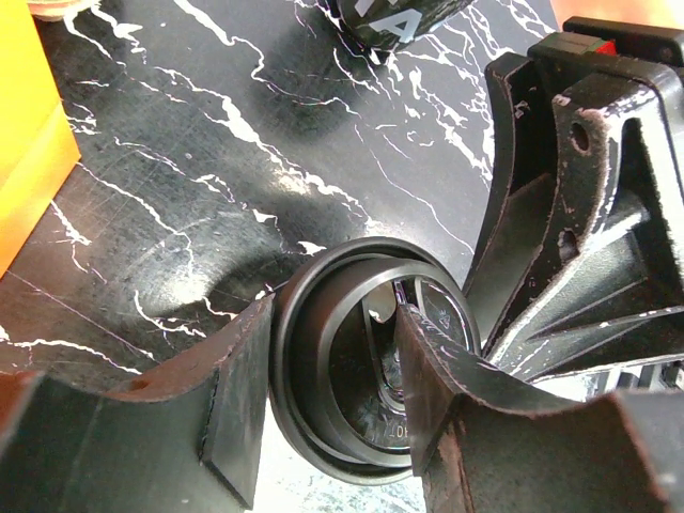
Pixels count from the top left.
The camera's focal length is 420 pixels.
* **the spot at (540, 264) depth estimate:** 134mm
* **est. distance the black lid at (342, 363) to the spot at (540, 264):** 72mm
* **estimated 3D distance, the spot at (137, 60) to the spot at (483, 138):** 242mm
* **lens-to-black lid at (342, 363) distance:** 136mm
